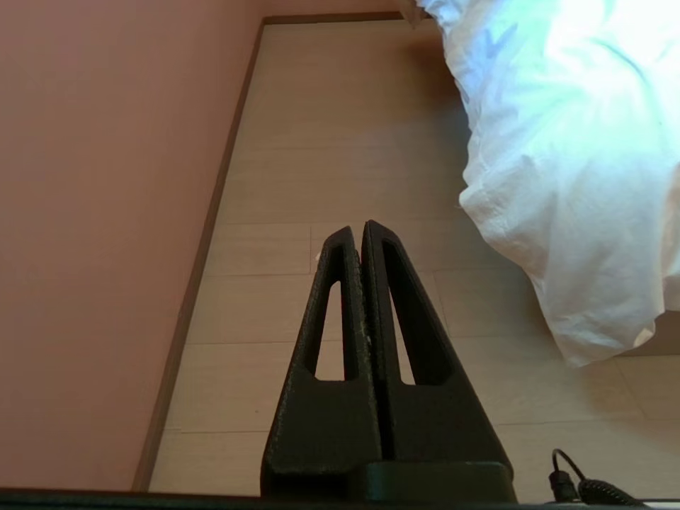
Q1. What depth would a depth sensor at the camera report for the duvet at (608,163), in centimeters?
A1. Depth: 58.0 cm.

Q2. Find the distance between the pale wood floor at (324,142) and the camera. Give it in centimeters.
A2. 154.3 cm from the camera.

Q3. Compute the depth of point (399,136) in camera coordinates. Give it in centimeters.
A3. Approximately 157.4 cm.

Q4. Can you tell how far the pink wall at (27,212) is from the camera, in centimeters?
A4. Its depth is about 46.3 cm.

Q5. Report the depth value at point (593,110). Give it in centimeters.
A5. About 60.6 cm.

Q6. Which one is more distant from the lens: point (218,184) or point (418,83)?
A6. Probably point (418,83).

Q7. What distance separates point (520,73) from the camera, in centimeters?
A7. The depth is 74.1 cm.

